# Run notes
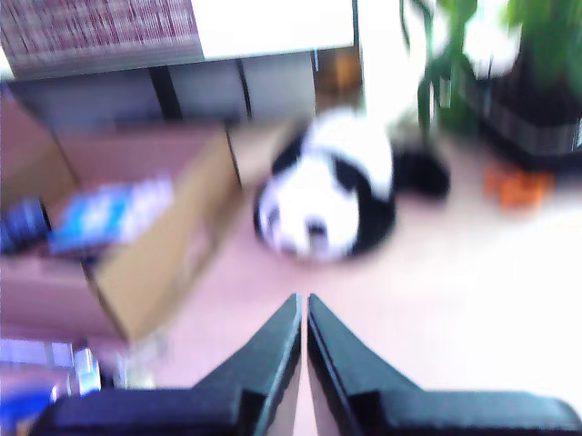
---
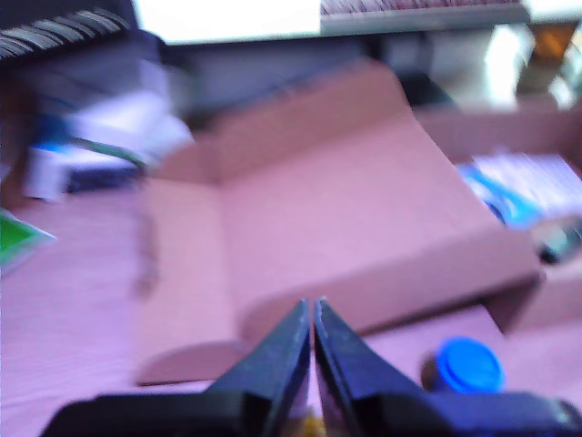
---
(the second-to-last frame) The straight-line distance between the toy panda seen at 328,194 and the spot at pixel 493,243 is 0.13 meters.
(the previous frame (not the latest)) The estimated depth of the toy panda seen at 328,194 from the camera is 0.29 meters.
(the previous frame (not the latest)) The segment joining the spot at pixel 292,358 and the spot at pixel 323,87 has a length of 0.42 meters.
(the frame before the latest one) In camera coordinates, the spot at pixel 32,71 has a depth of 0.49 meters.
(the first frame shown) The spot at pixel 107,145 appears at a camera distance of 0.43 meters.
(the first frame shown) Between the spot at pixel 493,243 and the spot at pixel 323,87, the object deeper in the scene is the spot at pixel 323,87.
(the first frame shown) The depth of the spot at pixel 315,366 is 0.11 meters.
